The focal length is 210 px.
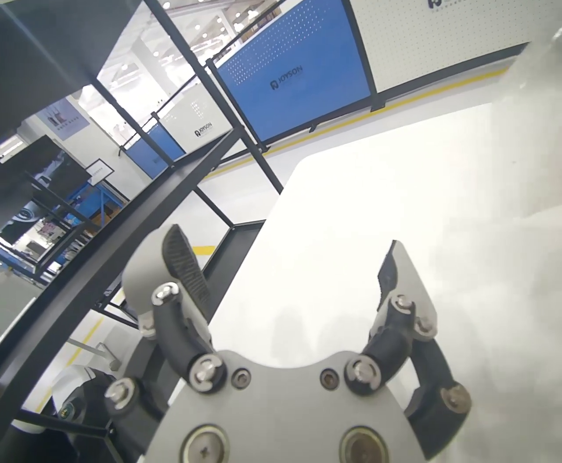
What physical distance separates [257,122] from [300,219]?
2.52 meters

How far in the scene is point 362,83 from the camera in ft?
6.00

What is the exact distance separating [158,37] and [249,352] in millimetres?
4450

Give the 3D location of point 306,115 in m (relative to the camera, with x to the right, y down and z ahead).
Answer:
(0.217, -1.231, 2.209)

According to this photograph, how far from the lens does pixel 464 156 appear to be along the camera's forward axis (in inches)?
9.25

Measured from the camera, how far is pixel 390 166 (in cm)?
29.2

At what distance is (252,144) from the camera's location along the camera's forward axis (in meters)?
0.58

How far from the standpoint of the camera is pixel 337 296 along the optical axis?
0.671 feet

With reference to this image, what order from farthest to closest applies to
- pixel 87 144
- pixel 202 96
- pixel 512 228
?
pixel 87 144, pixel 202 96, pixel 512 228

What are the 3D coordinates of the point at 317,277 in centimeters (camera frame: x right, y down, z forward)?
(3.5, 5.1, 23.2)

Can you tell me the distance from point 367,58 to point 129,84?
363.3cm

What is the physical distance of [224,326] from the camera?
0.25 meters

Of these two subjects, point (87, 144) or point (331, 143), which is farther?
point (87, 144)

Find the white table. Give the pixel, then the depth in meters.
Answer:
(394, 176), 0.274 meters

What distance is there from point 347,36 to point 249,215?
1661mm

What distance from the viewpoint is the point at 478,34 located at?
1287mm

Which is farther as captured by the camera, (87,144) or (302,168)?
(87,144)

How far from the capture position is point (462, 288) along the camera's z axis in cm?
15.4
